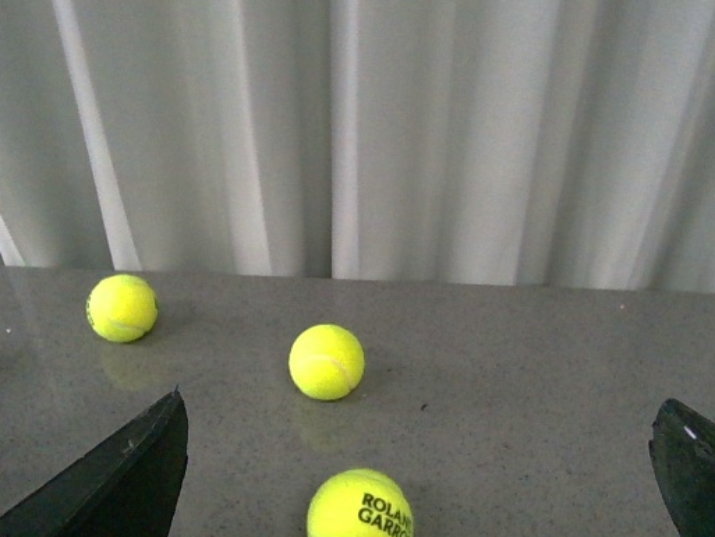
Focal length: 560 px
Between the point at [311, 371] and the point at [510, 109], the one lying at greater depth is the point at [510, 109].
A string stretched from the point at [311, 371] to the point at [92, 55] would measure 390 millimetres.
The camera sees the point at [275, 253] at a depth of 696 millimetres.
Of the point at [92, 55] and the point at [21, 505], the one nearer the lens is the point at [21, 505].
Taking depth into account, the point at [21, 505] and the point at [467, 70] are 611 millimetres apart.
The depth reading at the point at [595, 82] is 616 millimetres.
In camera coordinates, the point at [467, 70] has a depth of 605 millimetres.
